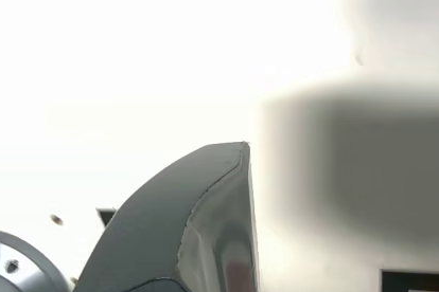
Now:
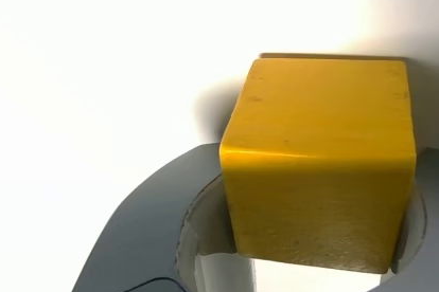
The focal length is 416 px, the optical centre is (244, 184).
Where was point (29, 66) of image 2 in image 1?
out of view
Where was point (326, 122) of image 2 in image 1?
out of view
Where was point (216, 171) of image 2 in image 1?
moved
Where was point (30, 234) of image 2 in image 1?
out of view
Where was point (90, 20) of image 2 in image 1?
out of view
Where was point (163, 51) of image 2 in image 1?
out of view
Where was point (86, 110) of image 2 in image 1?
out of view
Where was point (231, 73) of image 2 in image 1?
out of view
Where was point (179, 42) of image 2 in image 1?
out of view
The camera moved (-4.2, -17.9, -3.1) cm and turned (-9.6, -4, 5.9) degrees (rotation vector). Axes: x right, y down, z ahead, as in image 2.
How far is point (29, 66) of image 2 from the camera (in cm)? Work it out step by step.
Match in image 1: out of view, so can't triangulate
Depth ≈ 14.3 cm
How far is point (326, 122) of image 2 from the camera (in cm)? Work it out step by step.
Match in image 1: out of view, so can't triangulate
Depth ≈ 9.1 cm
